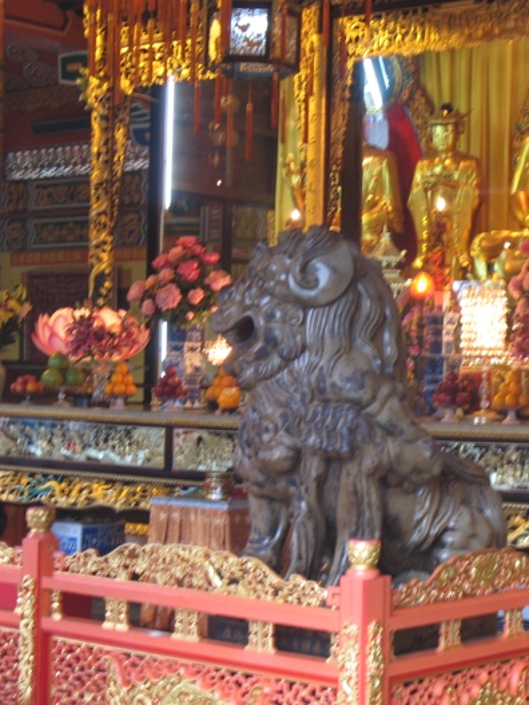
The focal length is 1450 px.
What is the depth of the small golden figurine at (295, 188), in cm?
683.2
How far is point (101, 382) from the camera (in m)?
5.48
